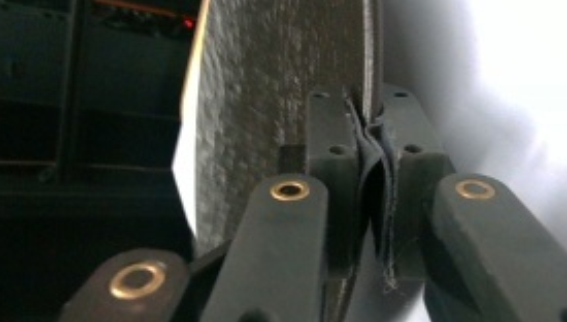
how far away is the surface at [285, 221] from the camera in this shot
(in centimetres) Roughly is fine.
Depth: 7 centimetres.

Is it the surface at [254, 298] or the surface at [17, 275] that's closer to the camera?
The surface at [254, 298] sits closer.

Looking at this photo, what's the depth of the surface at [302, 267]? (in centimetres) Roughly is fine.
It's 6 centimetres away.

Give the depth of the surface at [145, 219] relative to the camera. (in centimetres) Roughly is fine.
Its depth is about 135 centimetres.

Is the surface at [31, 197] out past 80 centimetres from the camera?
yes

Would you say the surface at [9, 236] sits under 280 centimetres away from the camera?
yes

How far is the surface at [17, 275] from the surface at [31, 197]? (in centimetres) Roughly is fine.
About 20 centimetres apart.

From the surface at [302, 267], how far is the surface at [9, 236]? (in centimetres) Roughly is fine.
That's roughly 134 centimetres.

